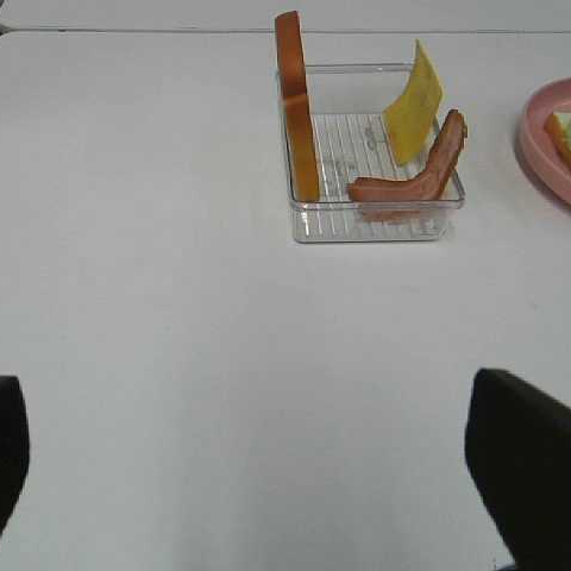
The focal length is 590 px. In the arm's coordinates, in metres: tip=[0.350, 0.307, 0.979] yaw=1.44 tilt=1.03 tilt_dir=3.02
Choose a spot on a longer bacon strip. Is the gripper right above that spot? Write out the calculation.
Longer bacon strip: pixel (424, 187)
Where the gripper would land: below the image
Gap right in the image ≈ 0.152 m
Gap up in the image ≈ 0.303 m
Image right, in the arm's axes = (cos(yaw), sin(yaw)) = (cos(1.44), sin(1.44)) = (0.130, 0.991)
Image up, in the arm's axes = (-sin(yaw), cos(yaw)) = (-0.991, 0.130)
Move = gap right × image right + gap up × image up = 0.152 × (0.130, 0.991) + 0.303 × (-0.991, 0.130) = (-0.281, 0.190) m
Goal = tip + move = (0.350, 0.307) + (-0.281, 0.190) = (0.069, 0.497) m
Distance to move = √((-0.281)² + 0.190²) = 0.339 m
Lined up (within 0.02 m)? 0.339 ≥ 0.02, so no
